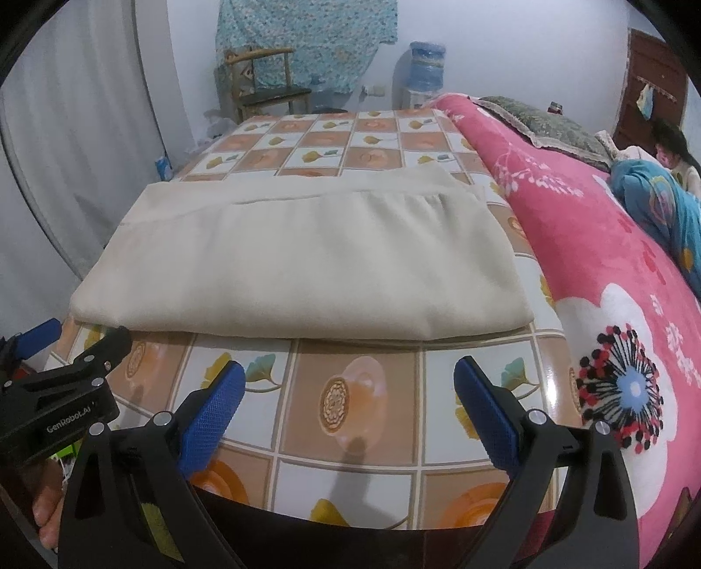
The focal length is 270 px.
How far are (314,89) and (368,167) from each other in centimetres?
177.4

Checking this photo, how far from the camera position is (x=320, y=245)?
22.2cm

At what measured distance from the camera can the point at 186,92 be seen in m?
1.178

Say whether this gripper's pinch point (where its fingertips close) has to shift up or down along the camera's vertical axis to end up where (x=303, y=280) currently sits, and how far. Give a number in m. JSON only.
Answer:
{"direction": "up", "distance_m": 0.043}

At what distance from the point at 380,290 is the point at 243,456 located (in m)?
0.162

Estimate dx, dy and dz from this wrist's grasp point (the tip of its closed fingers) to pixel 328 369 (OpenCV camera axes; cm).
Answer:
(-1.5, 2.6, 7.2)

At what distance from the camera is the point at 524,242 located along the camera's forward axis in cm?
25.9

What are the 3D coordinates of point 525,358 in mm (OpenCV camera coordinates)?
(142, 55, 176)

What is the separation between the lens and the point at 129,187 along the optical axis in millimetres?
1117

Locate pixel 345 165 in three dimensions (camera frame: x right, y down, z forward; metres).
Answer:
(-0.002, -0.200, 0.407)

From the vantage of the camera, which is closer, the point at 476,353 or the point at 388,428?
the point at 388,428

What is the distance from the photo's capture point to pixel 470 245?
0.767ft

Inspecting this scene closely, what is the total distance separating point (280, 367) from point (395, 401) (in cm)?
9.3

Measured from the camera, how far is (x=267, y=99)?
117.4 centimetres

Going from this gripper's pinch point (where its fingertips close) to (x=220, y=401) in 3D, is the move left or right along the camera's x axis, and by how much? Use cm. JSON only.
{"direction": "left", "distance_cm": 4.8}

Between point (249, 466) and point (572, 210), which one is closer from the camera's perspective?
point (249, 466)

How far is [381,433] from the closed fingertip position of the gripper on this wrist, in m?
0.079

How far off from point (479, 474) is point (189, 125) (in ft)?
6.775

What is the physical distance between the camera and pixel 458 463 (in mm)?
146

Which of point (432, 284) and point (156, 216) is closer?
point (432, 284)

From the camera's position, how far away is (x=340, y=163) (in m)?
0.414

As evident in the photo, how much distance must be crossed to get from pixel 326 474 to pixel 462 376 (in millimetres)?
121

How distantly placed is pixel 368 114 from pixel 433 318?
2.064ft

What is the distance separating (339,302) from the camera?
19.3 centimetres

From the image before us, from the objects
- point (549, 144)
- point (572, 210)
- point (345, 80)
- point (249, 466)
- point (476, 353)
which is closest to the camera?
point (249, 466)

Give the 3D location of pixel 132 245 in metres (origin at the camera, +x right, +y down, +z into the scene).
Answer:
(-0.283, -0.057, 0.269)

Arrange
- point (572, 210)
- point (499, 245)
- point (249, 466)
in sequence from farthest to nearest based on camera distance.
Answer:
point (572, 210), point (499, 245), point (249, 466)
